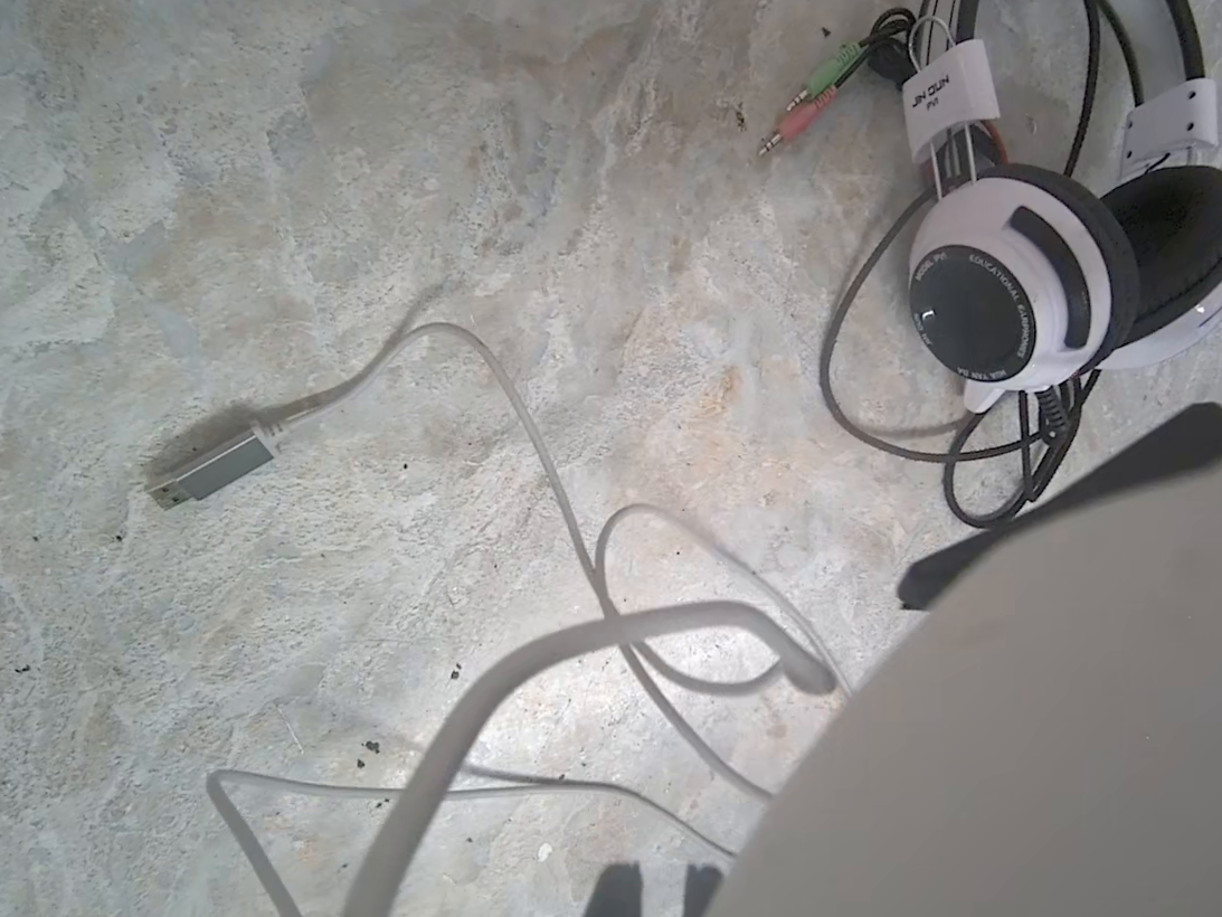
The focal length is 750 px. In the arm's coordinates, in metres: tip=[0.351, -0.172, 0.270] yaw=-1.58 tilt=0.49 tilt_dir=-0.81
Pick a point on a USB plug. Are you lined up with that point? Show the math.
USB plug: at (208, 470)
Going straight down, the gripper lands at: (438, 518)
Error right in the image ≈ -0.087 m
Error up in the image ≈ 0.025 m
Image right, in the arm's axes = (cos(yaw), sin(yaw)) = (cos(-1.58), sin(-1.58)) = (-0.009, -1.000)
Image up, in the arm's axes = (-sin(yaw), cos(yaw)) = (1.000, -0.009)
Move = error right · image right + error up · image up = -0.087 · (-0.009, -1.000) + 0.025 · (1.000, -0.009) = (0.026, 0.087) m
New position = tip + move = (0.351, -0.172) + (0.026, 0.087) = (0.377, -0.085) m
Length of the move = √(0.026² + 0.087²) = 0.091 m
Lined up (within 0.02 m)? 0.091 ≥ 0.02, so no
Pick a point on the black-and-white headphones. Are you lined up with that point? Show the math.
Black-and-white headphones: at (1026, 268)
Going straight down, the gripper lands at: (438, 518)
Error right in the image ≈ 0.237 m
Error up in the image ≈ 0.100 m
Image right, in the arm's axes = (cos(yaw), sin(yaw)) = (cos(-1.58), sin(-1.58)) = (-0.009, -1.000)
Image up, in the arm's axes = (-sin(yaw), cos(yaw)) = (1.000, -0.009)
Move = error right · image right + error up · image up = 0.237 · (-0.009, -1.000) + 0.100 · (1.000, -0.009) = (0.098, -0.238) m
New position = tip + move = (0.351, -0.172) + (0.098, -0.238) = (0.449, -0.410) m
Length of the move = √(0.098² + (-0.238)²) = 0.257 m
Lined up (within 0.02 m)? 0.257 ≥ 0.02, so no
